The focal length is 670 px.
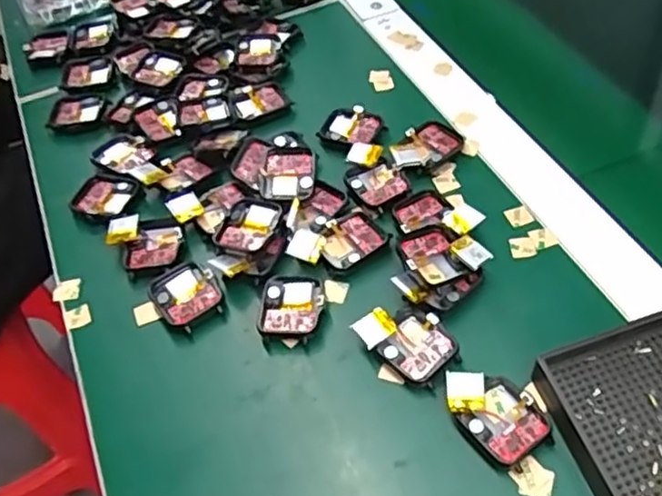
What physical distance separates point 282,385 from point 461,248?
5.16 inches

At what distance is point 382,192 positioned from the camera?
0.456 meters

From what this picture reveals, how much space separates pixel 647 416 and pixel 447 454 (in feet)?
0.335

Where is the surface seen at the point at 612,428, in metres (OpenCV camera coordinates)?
(0.140, 0.090, 0.326)

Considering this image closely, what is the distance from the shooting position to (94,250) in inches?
18.41

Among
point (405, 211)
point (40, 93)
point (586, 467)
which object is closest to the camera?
point (586, 467)

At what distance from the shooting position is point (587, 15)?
1712mm

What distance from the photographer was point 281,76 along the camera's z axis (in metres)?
0.565

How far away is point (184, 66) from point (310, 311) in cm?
27.7

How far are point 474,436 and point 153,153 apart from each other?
1.038 feet

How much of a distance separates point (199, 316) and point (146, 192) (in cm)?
12.3

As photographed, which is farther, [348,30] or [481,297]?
[348,30]

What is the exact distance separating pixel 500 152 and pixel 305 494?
0.278m

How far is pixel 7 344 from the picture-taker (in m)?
0.911

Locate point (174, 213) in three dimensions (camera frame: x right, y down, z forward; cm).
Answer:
(-10.4, -2.3, 45.9)

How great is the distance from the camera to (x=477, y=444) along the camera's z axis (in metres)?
0.340

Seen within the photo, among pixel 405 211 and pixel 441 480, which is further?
pixel 405 211

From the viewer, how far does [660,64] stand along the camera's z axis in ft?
2.894

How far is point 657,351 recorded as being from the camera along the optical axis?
13.65 inches

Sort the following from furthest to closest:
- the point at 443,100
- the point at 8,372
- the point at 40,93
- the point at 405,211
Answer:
the point at 8,372
the point at 40,93
the point at 443,100
the point at 405,211

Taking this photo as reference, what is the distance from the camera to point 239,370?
0.392 m

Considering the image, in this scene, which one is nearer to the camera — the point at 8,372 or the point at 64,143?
the point at 64,143

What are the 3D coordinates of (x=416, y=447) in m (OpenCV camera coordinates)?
(0.045, 0.104, 0.350)
